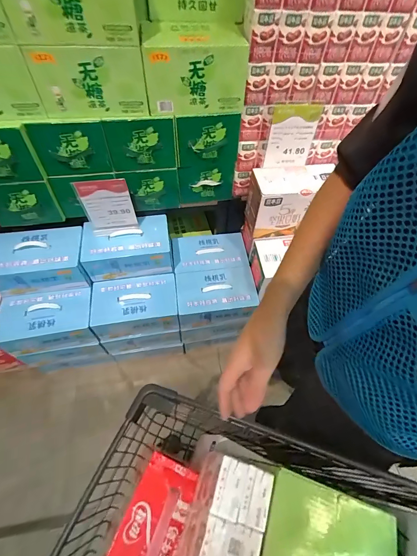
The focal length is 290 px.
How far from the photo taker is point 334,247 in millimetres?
348

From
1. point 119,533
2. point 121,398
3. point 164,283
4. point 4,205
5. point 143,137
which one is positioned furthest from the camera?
point 121,398

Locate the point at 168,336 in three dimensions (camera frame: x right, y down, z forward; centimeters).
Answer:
(-15.4, 21.6, 117.3)

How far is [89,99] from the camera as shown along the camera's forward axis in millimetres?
681

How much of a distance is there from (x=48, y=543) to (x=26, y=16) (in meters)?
1.548

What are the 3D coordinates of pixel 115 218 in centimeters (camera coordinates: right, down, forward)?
(-30.4, -20.1, 96.3)

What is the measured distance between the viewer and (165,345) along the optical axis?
1247 mm

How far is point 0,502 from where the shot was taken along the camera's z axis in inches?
42.38

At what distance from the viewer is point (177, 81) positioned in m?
0.673

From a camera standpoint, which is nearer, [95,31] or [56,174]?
[95,31]

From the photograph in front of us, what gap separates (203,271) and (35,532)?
3.434 feet

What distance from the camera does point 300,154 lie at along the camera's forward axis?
891 millimetres

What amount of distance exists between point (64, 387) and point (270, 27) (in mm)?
1393

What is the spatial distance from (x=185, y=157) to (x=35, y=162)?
0.401 metres

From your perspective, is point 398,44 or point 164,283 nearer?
point 398,44

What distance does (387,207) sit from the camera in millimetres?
260

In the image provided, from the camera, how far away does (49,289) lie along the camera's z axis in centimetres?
102.4

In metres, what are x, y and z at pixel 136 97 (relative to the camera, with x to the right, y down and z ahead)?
(-0.179, -0.455, 0.695)

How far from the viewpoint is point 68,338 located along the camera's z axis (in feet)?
3.333

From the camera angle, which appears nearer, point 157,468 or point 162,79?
point 157,468

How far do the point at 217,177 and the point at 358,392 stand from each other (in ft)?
2.414

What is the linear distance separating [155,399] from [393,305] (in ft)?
1.392

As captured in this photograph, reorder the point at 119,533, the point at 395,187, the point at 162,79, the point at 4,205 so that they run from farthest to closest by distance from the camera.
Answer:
the point at 4,205 > the point at 162,79 > the point at 119,533 > the point at 395,187
